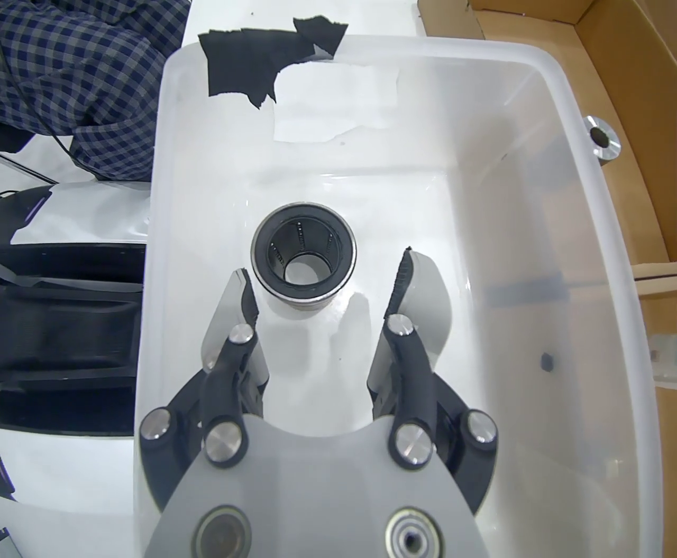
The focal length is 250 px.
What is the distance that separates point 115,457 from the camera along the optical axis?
36.1cm

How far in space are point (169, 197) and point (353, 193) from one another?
135 mm

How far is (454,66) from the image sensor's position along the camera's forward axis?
0.398ft

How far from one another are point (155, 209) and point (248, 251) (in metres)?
0.089

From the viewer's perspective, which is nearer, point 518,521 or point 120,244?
point 518,521

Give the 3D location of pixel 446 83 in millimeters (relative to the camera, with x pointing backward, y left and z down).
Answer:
(-131, -65, -104)

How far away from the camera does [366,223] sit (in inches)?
7.87

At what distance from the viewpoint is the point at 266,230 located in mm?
127

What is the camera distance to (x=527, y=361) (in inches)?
5.49

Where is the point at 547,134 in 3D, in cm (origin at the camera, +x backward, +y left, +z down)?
(-12.0, -11.3, -7.1)

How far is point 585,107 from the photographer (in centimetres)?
22.8

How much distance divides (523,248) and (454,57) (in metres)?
0.109

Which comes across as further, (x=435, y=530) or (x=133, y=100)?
(x=133, y=100)

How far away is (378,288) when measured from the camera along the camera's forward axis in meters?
0.190

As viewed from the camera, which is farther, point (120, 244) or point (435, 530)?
point (120, 244)

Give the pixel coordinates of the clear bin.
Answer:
(422, 45)

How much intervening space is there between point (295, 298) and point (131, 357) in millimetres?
532

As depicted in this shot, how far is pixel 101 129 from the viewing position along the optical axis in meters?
0.349
